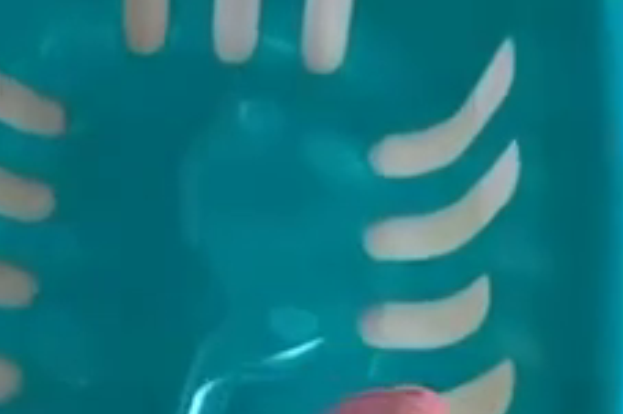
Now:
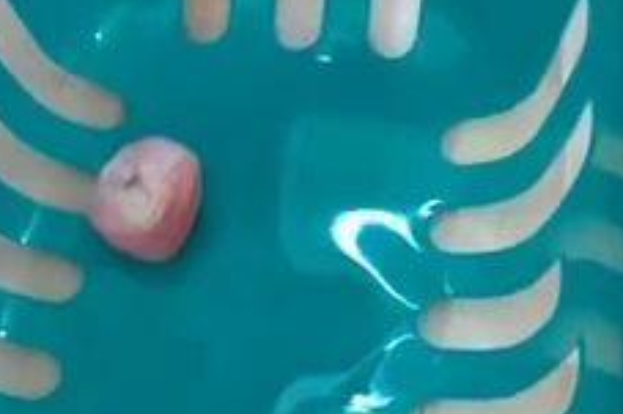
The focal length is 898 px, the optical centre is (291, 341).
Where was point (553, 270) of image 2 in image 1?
[482, 278]
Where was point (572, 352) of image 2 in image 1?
[506, 354]
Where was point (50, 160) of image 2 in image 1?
out of view
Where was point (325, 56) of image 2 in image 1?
[258, 70]
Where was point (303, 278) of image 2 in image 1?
[241, 281]
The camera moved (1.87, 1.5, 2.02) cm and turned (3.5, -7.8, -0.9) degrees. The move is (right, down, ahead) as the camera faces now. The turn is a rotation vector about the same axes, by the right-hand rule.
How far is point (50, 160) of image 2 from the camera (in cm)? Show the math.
Same point in image 1: out of view, so can't triangulate
Depth ~ 23.9 cm
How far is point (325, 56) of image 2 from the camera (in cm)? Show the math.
Same point in image 1: (258, 70)
Lens distortion: small
Without the rotation = (258, 70) rotated by (-3.5, 7.8, 0.9) degrees = (384, 128)
Shift in y = 128 - 56 = 72 px
Pixels from centre = 128 - 341 = -213 px
Depth = (focal length * move down - pixels from centre * move ahead) / shift = (898 * 1.5 - (-213) * 2.02) / 72 = (1347 - (-430.26)) / 72 = 1777.26 / 72 = 24.7 cm
